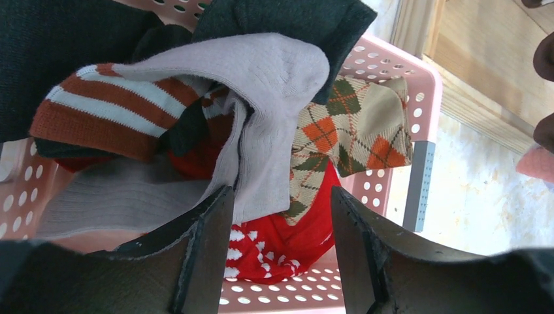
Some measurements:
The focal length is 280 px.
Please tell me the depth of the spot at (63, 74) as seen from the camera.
~147 mm.
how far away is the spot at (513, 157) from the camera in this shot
~461 mm.
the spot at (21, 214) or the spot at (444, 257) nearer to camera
The spot at (444, 257).
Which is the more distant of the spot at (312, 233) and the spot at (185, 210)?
The spot at (312, 233).
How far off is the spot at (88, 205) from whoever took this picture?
~158 mm.
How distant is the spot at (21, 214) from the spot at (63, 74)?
~87 mm.
